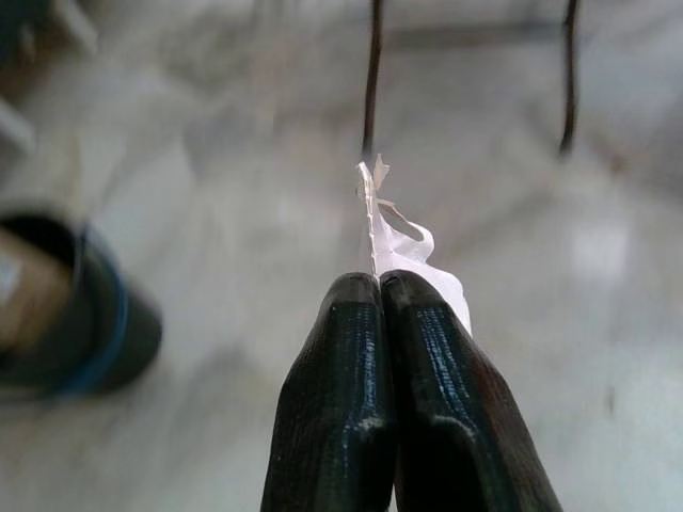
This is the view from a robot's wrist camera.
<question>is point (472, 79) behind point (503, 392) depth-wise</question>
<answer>Yes</answer>
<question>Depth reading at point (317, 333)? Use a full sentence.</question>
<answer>Along the camera's viewing axis, point (317, 333) is 0.068m out.</answer>
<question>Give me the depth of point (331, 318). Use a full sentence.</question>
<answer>The camera sees point (331, 318) at a depth of 0.069m.</answer>
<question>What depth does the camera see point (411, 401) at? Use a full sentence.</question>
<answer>The z-distance from the camera to point (411, 401) is 0.060m.</answer>
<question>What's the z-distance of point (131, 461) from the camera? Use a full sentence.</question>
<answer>The distance from the camera to point (131, 461) is 0.782m.</answer>
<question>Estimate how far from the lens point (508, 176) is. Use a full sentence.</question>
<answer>The camera sees point (508, 176) at a depth of 0.881m.</answer>
